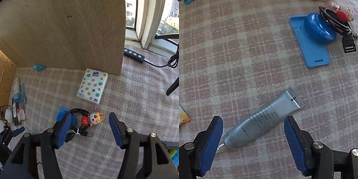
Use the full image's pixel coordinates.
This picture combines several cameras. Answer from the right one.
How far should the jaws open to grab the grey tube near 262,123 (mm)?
23 millimeters.
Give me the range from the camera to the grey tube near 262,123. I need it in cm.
13 centimeters.
